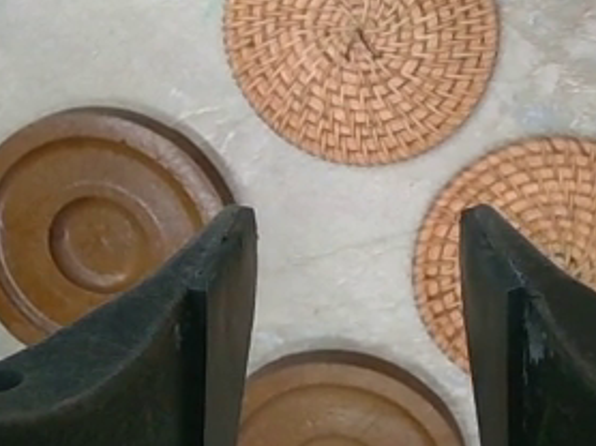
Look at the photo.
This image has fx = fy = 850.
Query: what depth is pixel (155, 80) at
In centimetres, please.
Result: Looks like 32.0 cm.
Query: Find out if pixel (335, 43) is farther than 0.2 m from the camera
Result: Yes.
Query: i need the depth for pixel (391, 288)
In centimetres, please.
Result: Estimated at 33.4 cm.
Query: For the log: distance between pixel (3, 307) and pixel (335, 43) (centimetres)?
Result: I'd say 17.3 cm.
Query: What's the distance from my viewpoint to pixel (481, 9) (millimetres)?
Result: Maybe 286 mm.
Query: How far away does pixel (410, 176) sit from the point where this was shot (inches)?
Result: That's 12.5 in.
